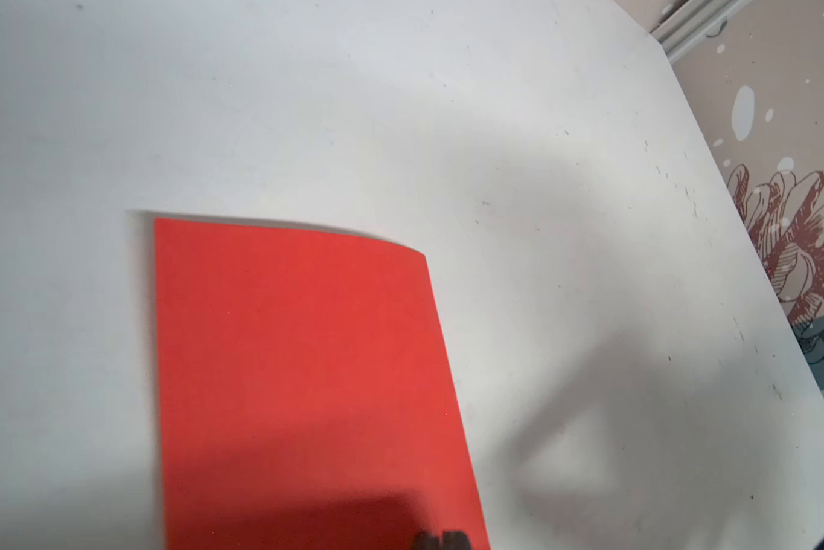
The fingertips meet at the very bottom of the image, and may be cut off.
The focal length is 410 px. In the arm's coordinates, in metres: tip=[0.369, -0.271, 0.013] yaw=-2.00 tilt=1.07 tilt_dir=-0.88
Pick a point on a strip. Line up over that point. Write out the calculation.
Strip: at (299, 354)
Where the gripper would land: (422, 547)
Offset right in the picture ~ -0.038 m
Offset up in the picture ~ 0.040 m
Picture right, in the arm's axes = (cos(yaw), sin(yaw)) = (cos(-2.00), sin(-2.00)) = (-0.416, -0.909)
Picture up, in the arm's axes = (-sin(yaw), cos(yaw)) = (0.909, -0.416)
Move = offset right * picture right + offset up * picture up = -0.038 * (-0.416, -0.909) + 0.040 * (0.909, -0.416) = (0.052, 0.018) m
Target = tip + move = (0.369, -0.271) + (0.052, 0.018) = (0.421, -0.253) m
Distance to move = sqrt(0.052**2 + 0.018**2) = 0.055 m
Already lined up (within 0.02 m)? 0.055 >= 0.02, so no
